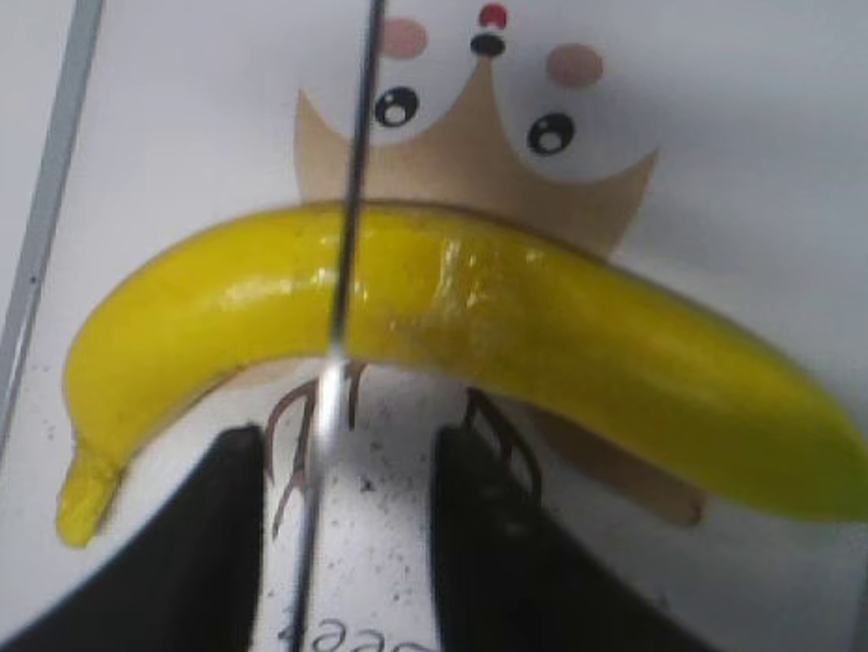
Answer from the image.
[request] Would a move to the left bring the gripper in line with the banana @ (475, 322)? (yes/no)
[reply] no
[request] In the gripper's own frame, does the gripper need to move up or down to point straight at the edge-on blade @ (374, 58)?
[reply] Shift up.
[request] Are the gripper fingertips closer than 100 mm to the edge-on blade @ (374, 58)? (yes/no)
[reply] no
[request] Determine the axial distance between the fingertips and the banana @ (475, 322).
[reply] 2.8 in from the fingertips.
